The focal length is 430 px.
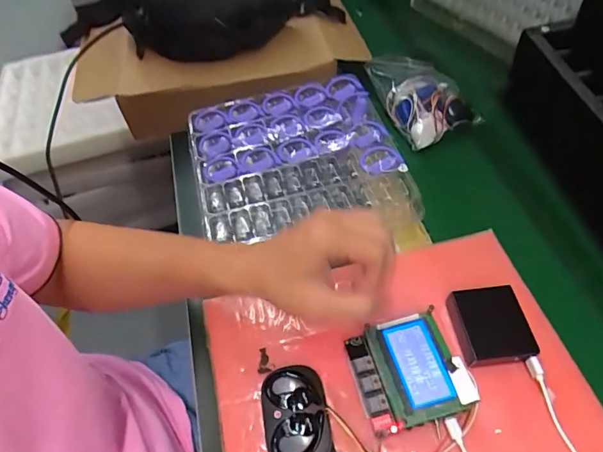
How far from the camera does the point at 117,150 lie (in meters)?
0.982

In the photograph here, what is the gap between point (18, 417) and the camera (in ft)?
0.976

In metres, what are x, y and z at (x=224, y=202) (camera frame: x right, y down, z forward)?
(-0.093, -0.028, 0.519)

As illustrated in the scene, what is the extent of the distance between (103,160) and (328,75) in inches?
24.82

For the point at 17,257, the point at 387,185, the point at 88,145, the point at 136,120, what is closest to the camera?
the point at 17,257

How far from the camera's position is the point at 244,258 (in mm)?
345

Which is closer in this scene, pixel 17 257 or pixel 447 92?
pixel 17 257

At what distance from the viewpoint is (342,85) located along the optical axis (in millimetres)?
586

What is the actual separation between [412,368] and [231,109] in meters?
0.401

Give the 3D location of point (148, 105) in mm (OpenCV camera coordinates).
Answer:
(-211, -166, 593)

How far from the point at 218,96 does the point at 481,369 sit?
44.6 centimetres

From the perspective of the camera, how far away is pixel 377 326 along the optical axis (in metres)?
0.415

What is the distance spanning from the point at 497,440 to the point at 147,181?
2.899 ft

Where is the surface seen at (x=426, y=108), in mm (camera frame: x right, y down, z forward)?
(175, -165, 604)

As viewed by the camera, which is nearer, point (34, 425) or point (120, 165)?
point (34, 425)

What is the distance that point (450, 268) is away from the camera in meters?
0.466

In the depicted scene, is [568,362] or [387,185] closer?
[568,362]

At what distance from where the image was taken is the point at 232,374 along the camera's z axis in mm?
436

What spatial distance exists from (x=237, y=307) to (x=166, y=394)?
0.184 m

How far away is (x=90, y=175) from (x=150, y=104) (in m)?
0.512

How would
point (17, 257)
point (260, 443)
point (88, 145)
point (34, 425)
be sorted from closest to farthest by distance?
point (34, 425) < point (17, 257) < point (260, 443) < point (88, 145)

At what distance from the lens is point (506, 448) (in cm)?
38.1

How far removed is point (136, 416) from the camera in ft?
1.575
